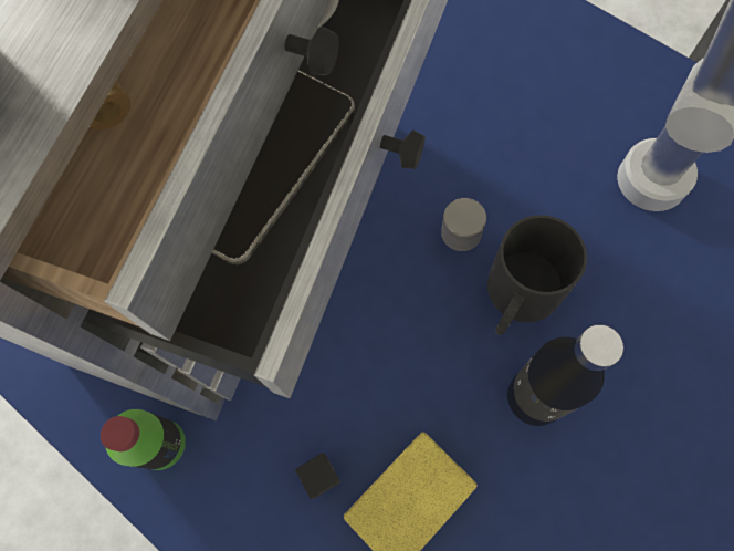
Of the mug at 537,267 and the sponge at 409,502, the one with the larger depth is the mug.
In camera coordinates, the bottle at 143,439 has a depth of 58.3 centimeters.
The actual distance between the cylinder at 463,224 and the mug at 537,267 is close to 10.1 centimeters.
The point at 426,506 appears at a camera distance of 60.9 centimeters.
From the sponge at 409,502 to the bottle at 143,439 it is 25.5 centimeters.
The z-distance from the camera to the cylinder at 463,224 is 69.2 centimeters.
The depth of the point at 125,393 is 69.2 centimeters.
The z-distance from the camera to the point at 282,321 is 37.6 centimeters.
